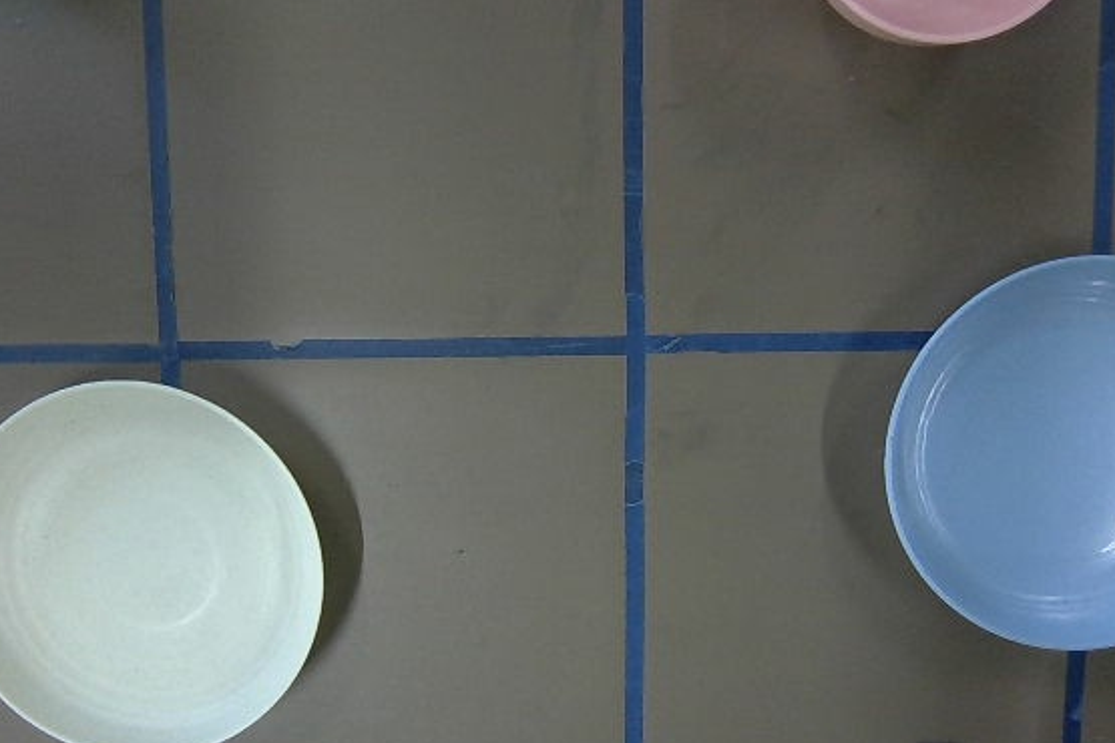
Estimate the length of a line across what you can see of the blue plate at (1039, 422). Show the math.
True size ≈ 19.2 cm
Edge pixels: (1037, 266), (1037, 645)
Size in the image = 645 - 266 = 379 px
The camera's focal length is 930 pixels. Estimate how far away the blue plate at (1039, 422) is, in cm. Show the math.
Depth = focal length · true size / size in the image = 930 · 19.2 / 379 = 47.1 cm
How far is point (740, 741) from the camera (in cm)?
51.2
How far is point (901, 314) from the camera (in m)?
0.484
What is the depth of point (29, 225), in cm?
49.0
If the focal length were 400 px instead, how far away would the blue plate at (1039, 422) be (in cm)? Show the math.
Depth = focal length · true size / size in the image = 400 · 19.2 / 379 = 20.3 cm
